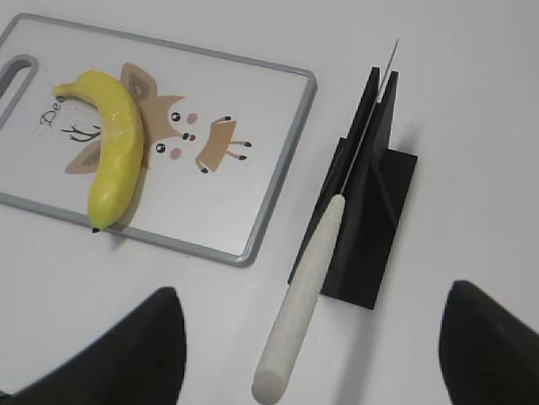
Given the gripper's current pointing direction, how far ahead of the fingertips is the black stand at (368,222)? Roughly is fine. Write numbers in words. Twenty-nine centimetres
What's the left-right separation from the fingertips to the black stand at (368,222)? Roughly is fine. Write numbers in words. Right five centimetres
